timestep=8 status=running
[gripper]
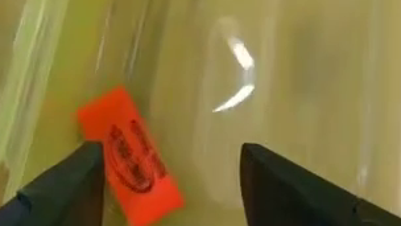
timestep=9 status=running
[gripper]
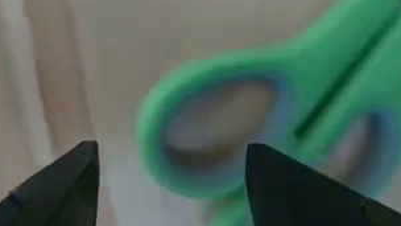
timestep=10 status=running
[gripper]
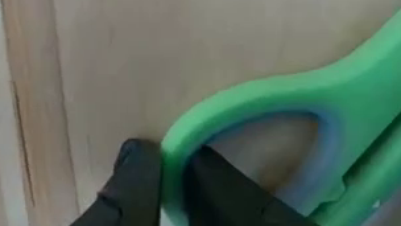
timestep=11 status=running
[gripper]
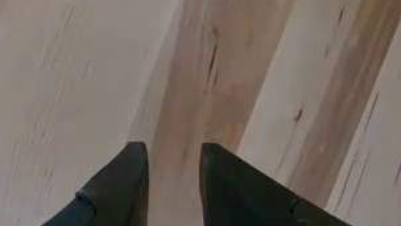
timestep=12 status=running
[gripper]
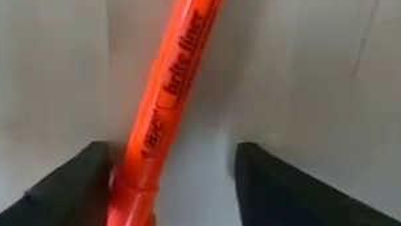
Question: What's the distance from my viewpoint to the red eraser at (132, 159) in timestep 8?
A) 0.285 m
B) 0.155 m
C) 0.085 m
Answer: B)

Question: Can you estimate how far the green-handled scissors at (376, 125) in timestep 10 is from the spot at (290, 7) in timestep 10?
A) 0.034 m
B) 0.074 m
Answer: A)

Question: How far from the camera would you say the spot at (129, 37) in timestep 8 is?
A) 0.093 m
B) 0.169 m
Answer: B)

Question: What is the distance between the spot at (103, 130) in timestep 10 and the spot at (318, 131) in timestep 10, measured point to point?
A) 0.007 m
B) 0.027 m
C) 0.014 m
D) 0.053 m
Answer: D)

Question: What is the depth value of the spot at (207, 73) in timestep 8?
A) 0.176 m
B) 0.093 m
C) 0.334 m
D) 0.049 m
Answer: A)

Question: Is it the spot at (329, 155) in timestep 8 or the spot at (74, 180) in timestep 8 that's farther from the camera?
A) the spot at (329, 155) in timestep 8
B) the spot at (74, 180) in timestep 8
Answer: A)

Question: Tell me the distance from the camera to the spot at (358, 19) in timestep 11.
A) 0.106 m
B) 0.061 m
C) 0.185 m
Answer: C)

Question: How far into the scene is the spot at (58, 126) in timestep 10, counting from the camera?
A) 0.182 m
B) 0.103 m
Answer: B)

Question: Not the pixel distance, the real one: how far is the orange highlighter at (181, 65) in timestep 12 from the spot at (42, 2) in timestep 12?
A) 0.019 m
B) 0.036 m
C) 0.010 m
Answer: B)

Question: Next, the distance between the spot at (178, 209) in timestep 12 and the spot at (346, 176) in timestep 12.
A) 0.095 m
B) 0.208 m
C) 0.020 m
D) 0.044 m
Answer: D)

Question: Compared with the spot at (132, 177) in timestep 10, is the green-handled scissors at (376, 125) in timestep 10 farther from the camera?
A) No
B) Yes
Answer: B)

